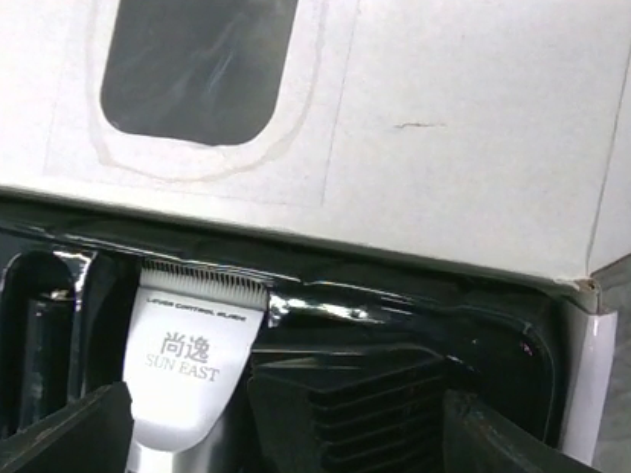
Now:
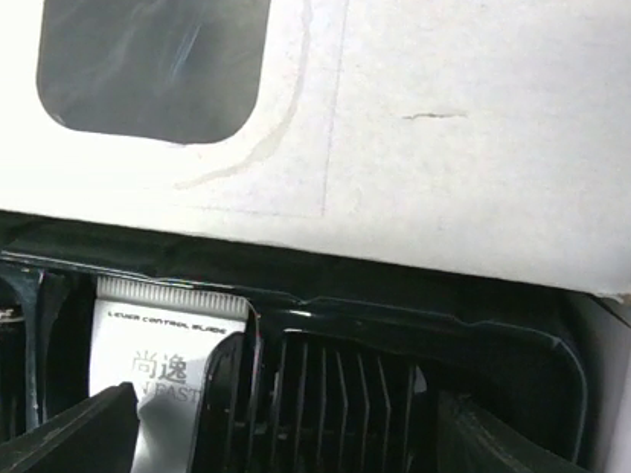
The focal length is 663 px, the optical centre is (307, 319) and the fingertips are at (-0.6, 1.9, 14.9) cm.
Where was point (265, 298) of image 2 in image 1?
[279, 283]
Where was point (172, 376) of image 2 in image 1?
[196, 356]
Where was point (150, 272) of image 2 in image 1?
[184, 256]
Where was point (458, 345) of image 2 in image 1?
[441, 328]
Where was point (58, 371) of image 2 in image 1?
[100, 348]
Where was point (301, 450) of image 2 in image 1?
[304, 432]
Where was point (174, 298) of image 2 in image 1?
[204, 287]
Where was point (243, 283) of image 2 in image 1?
[261, 267]
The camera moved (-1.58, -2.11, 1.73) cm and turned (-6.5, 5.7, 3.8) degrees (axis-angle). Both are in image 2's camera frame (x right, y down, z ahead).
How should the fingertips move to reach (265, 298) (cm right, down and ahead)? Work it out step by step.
Match in image 1: (279, 283)
Lens distortion: small
With the camera's turn undone = (279, 283) rotated by (6.5, -5.7, -3.8) degrees = (207, 210)
Parallax in y = 210 - 298 = -88 px
Pixels from centre = 210 - 319 = -109 px
Depth = (focal length × move down - pixels from centre × move ahead) / parallax = (663 × (-2.11) - (-109) × 1.73) / (-88) = (-1398.93 - (-188.57)) / (-88) = -1210.36 / (-88) = 13.8 cm
Right of the camera = (x - centre x) × depth / focal length = (265 - 307) × 13.8 / 663 = -0.9 cm
Down from the camera = (y - centre y) × depth / focal length = (298 - 319) × 13.8 / 663 = -0.4 cm
From the fingertips = (right, down, depth) - fingertips = (-0.9, -0.4, 13.8) - (-0.6, 1.9, 14.9) = (-0.3, -2.3, -1.1) cm
Is that point where the fingertips would close? no
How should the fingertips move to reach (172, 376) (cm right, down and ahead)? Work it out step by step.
Match in image 1: (196, 356)
Lens distortion: small
With the camera's turn undone = (196, 356) rotated by (6.5, -5.7, -3.8) degrees = (127, 290)
Parallax in y = 290 - 376 = -86 px
Pixels from centre = 290 - 319 = -29 px
Depth = (focal length × move down - pixels from centre × move ahead) / parallax = (663 × (-2.11) - (-29) × 1.73) / (-86) = (-1398.93 - (-50.17)) / (-86) = -1348.76 / (-86) = 15.7 cm
Right of the camera = (x - centre x) × depth / focal length = (172 - 307) × 15.7 / 663 = -3.2 cm
Down from the camera = (y - centre y) × depth / focal length = (376 - 319) × 15.7 / 663 = 1.3 cm
From the fingertips = (right, down, depth) - fingertips = (-3.2, 1.3, 15.7) - (-0.6, 1.9, 14.9) = (-2.6, -0.6, 0.8) cm
Is that point where the fingertips would close? maybe
